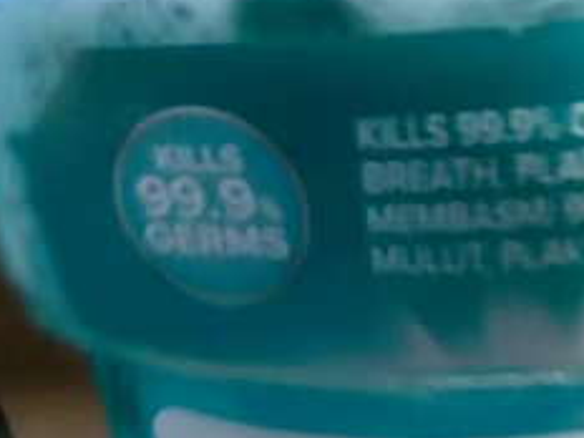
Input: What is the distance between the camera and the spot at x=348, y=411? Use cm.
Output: 5.7
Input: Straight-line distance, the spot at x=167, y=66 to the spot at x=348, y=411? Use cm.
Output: 2.6
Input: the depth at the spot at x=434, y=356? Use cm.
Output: 5.3
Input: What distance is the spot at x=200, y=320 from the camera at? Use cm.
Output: 5.7
